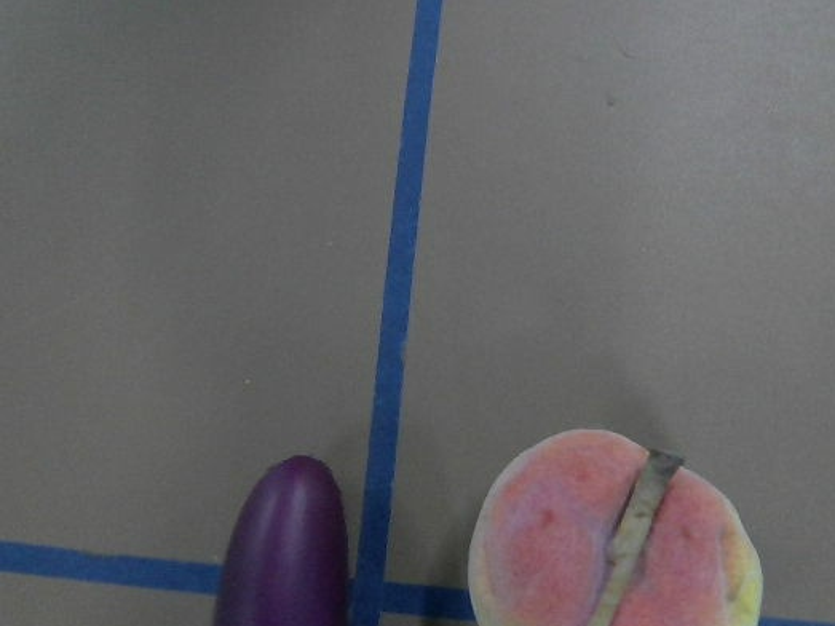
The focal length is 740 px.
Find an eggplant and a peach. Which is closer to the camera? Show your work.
Eggplant: at (281, 594), depth ~ 22.2 cm
Peach: at (559, 598), depth ~ 19.0 cm
Comparison: 19.0 < 22.2
Answer: peach
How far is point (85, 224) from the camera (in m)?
0.278
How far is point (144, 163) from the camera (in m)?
0.282
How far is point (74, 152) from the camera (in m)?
0.283
